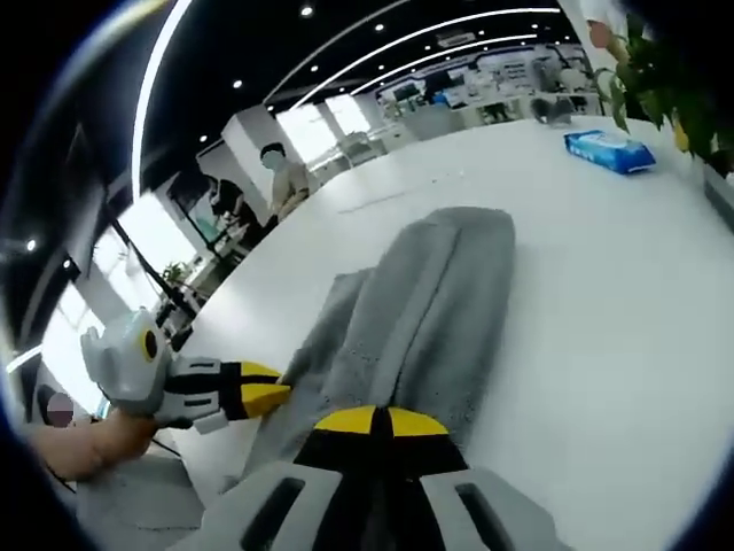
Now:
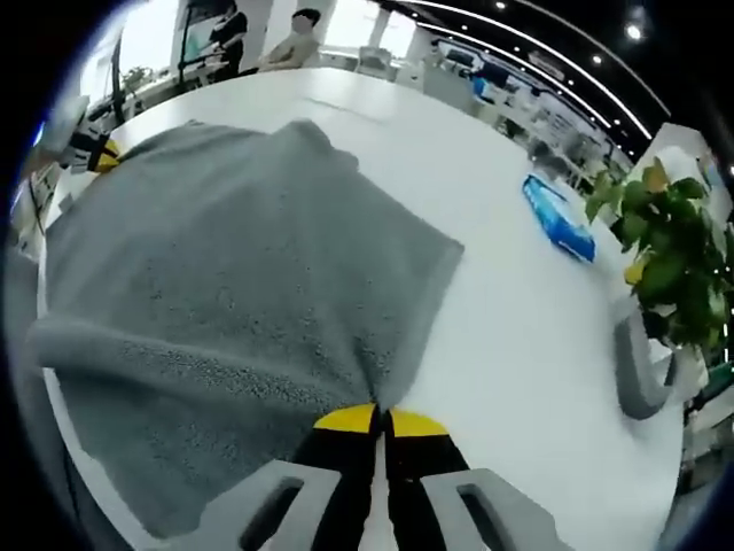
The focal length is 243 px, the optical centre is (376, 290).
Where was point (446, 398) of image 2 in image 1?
[562, 409]
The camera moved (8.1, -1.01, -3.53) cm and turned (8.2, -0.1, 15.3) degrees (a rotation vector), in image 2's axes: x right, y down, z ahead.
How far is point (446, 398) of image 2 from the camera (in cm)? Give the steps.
In image 1: (562, 409)
Lens distortion: too large to triangulate
Depth by eye ≈ 12.0 cm
